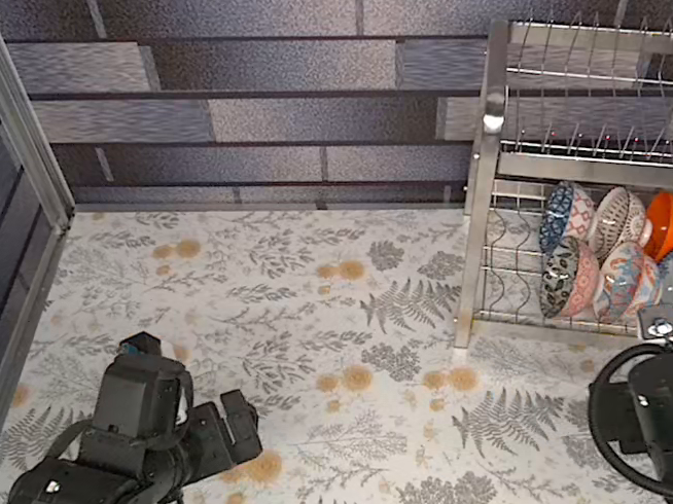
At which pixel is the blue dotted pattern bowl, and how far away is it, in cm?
(560, 204), 116.1 cm
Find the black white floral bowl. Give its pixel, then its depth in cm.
(557, 266), 109.4 cm
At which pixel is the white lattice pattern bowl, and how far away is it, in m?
(610, 216), 1.158 m
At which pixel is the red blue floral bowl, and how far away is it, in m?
(626, 287), 1.079 m
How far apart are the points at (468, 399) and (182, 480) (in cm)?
46.1
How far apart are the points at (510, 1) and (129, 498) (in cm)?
79.4
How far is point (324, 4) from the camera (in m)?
1.005
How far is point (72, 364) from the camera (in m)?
1.046
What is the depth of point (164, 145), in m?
1.181
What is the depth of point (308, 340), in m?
1.071
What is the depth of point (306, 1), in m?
0.999
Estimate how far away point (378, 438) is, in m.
0.975
